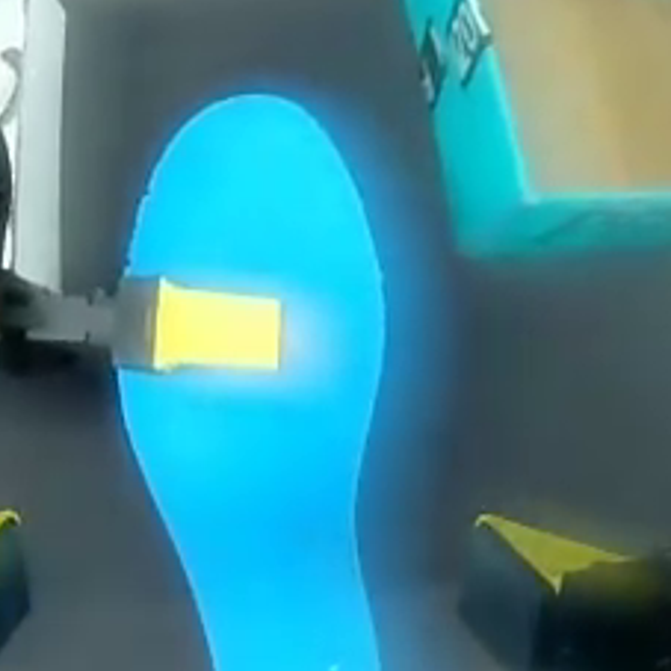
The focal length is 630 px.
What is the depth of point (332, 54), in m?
0.526
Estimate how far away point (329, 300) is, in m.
0.201
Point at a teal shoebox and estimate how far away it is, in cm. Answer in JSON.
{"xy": [634, 72], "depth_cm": 50.4}
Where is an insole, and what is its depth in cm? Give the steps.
Location: (252, 202)
Edges: (131, 437), (364, 439)
Size in the image = √((364 - 131)² + (439 - 437)²) = 233 px
Physical size ≈ 7.6 cm
Distance = focal length × physical size / size in the image = 630 × 7.6 / 233 = 20.5 cm
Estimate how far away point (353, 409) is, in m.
0.196
